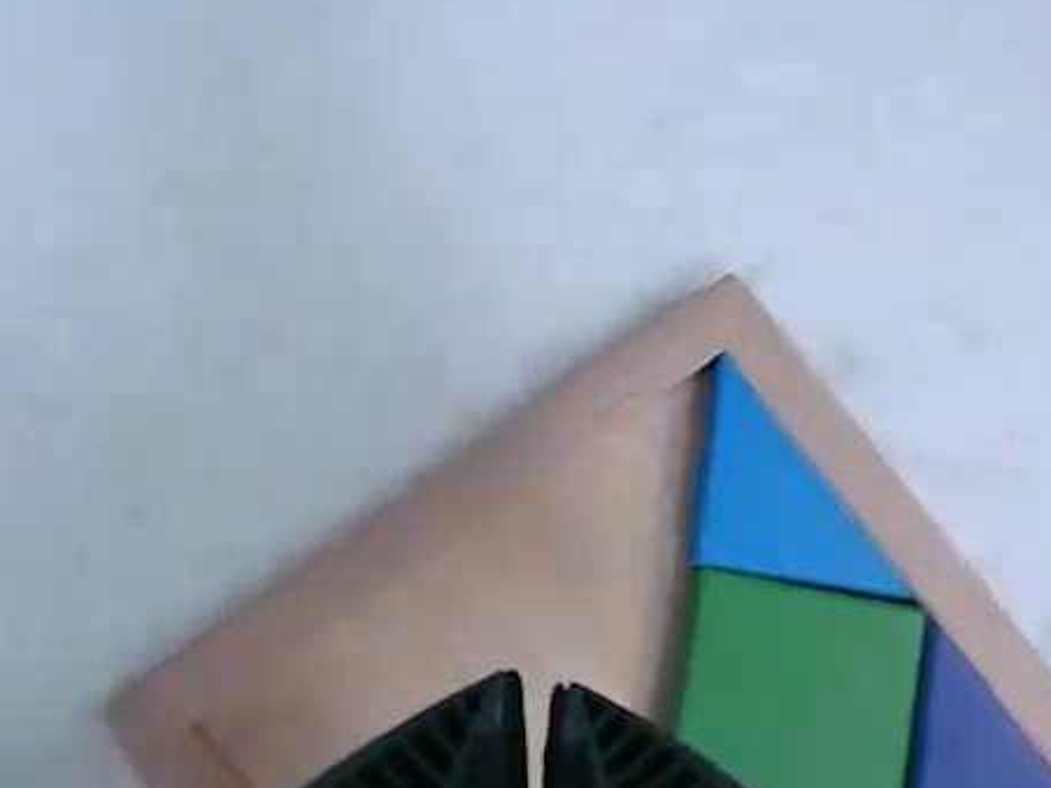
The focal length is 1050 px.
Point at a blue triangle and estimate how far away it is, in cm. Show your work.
Position in the image: (770, 517)
Opposite edges: (699, 566), (818, 474)
Apparent size = √((818 - 699)² + (566 - 474)²) = 150 px
True size ≈ 2.3 cm
Depth = focal length · true size / apparent size = 1050 · 2.3 / 150 = 16.1 cm
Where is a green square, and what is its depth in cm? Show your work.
Position in the image: (801, 675)
Opposite edges: (685, 684), (910, 721)
Apparent size = √((910 - 685)² + (721 - 684)²) = 228 px
True size ≈ 3.3 cm
Depth = focal length · true size / apparent size = 1050 · 3.3 / 228 = 15.2 cm
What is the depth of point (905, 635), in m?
0.152
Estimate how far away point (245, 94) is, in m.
0.163
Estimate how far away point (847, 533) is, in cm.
15.4
